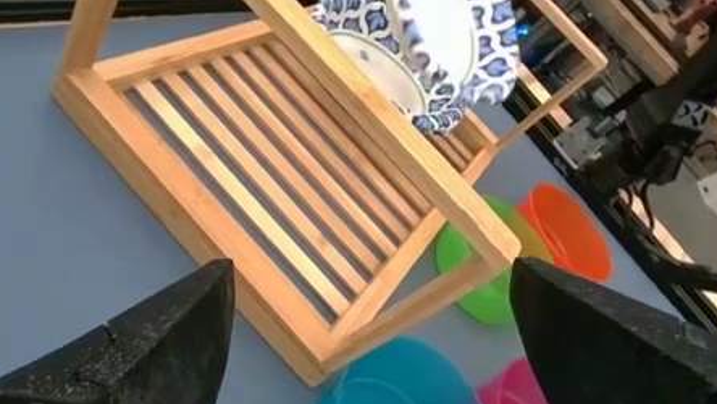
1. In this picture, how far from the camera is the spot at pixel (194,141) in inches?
Maybe 15.0 inches.
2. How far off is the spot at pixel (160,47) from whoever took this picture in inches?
15.7 inches.
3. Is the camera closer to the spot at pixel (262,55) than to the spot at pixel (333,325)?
No
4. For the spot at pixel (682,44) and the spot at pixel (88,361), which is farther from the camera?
the spot at pixel (682,44)
